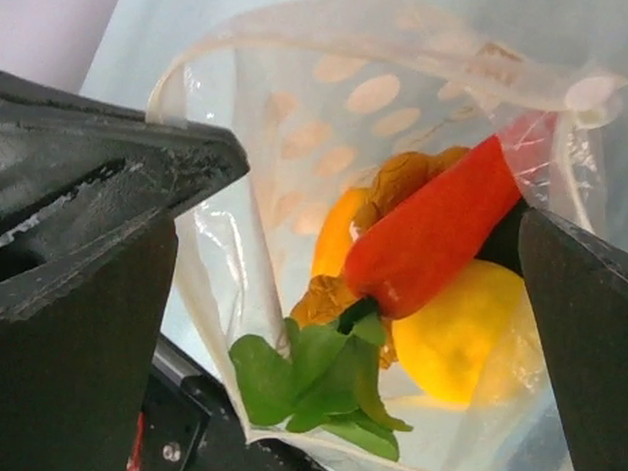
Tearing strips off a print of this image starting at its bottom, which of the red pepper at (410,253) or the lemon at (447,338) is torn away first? The lemon.
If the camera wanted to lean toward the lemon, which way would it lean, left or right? Right.
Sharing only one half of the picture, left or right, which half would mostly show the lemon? Right.
